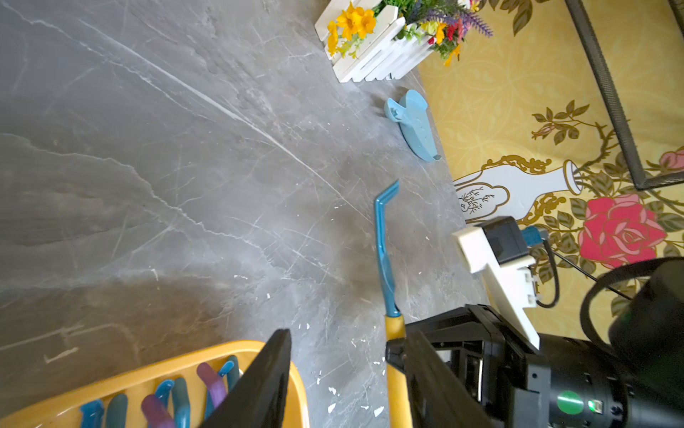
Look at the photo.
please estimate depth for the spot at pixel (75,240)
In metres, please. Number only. 0.154
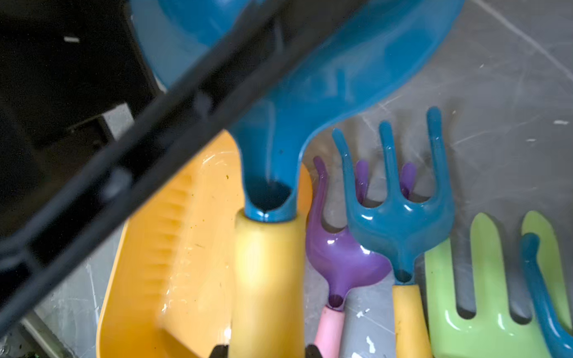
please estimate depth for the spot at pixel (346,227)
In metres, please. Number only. 0.237
